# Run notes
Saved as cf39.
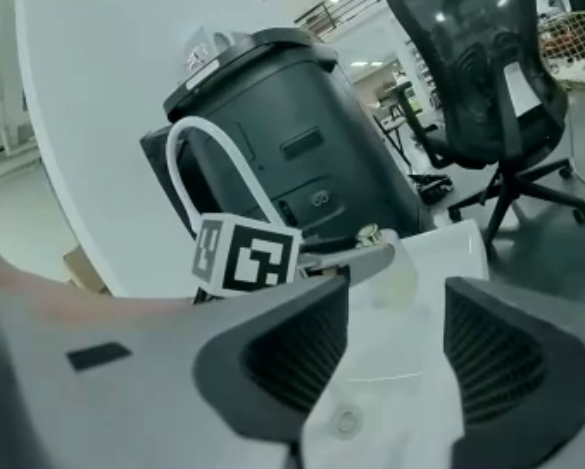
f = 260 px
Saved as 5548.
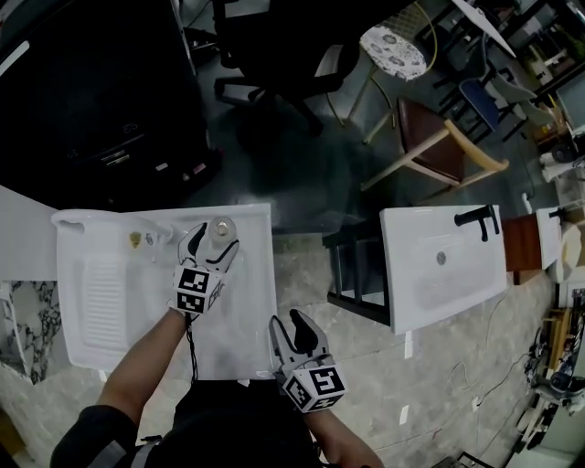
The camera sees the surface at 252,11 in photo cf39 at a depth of 248.5 centimeters.
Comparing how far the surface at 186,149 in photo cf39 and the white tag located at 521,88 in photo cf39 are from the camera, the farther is the surface at 186,149 in photo cf39.
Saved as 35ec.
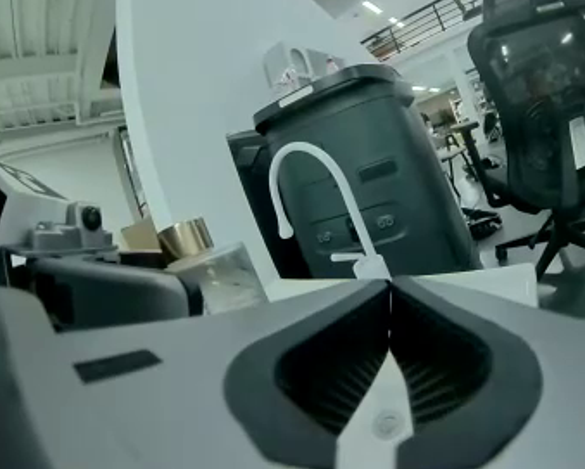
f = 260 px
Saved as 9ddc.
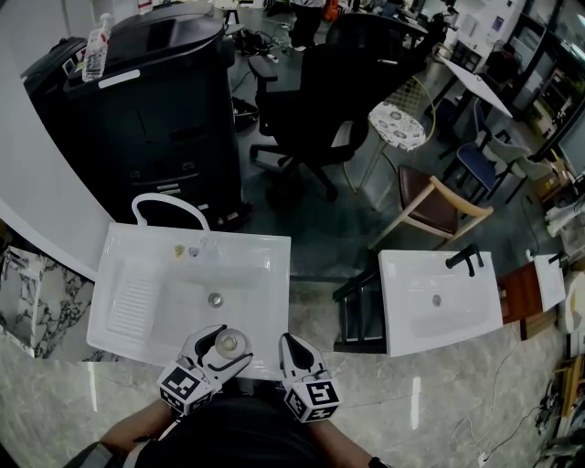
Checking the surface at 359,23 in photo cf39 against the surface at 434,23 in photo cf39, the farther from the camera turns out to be the surface at 359,23 in photo cf39.
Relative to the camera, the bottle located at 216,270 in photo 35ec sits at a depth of 14.6 centimeters.
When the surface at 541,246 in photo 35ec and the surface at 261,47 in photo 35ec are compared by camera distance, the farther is the surface at 261,47 in photo 35ec.
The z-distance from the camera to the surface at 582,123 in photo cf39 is 87.5 centimeters.
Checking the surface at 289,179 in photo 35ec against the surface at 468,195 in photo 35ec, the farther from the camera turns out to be the surface at 468,195 in photo 35ec.
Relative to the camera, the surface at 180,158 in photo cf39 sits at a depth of 110.9 centimeters.
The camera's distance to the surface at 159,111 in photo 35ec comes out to 70.2 centimeters.
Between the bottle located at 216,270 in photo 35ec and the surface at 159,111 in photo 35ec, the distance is 73.8 centimeters.
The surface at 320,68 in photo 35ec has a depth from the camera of 210.1 centimeters.
